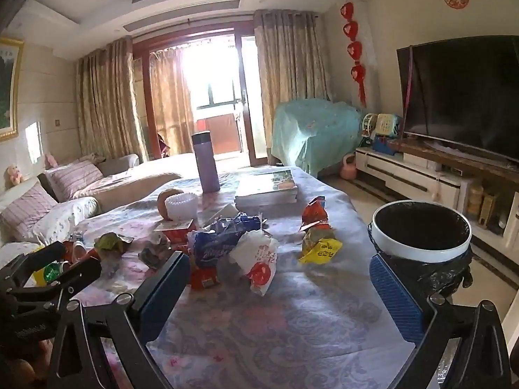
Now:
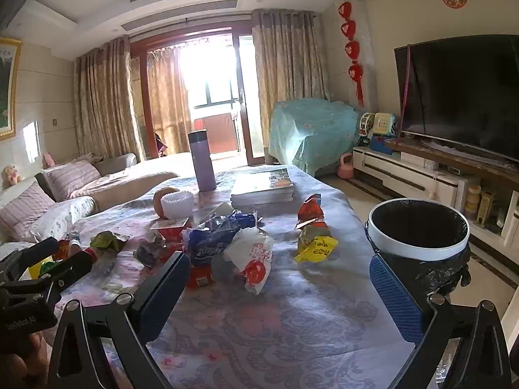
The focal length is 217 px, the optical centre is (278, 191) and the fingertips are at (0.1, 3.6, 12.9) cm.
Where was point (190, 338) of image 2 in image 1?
[196, 339]
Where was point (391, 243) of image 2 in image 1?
[394, 245]
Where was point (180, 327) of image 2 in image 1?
[186, 328]
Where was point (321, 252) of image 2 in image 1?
[325, 254]
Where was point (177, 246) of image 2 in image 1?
[182, 248]
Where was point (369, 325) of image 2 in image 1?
[372, 326]
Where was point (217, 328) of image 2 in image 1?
[223, 329]
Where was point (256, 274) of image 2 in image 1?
[261, 276]
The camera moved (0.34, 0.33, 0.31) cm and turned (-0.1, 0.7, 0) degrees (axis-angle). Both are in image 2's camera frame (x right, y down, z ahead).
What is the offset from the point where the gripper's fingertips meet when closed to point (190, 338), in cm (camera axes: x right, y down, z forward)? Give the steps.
Same point in image 1: (196, 339)
Lens distortion: too large to triangulate
Estimated depth ≈ 18.2 cm
Right of the camera ≈ -9.8 cm
Down from the camera ≈ 16.2 cm
From the fingertips = (right, down, depth) − fingertips = (-9.8, 16.2, 18.2) − (0.1, 3.6, 12.9) = (-9.9, 12.6, 5.3) cm
Would closing now pinch that exact spot? no
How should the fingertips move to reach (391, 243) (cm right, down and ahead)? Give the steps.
Same point in image 1: (394, 245)
Lens distortion: too large to triangulate
Estimated depth ≈ 25.7 cm
Right of the camera ≈ 15.1 cm
Down from the camera ≈ 7.0 cm
From the fingertips = (right, down, depth) − fingertips = (15.1, 7.0, 25.7) − (0.1, 3.6, 12.9) = (15.0, 3.4, 12.8) cm
Would closing now pinch that exact spot? no
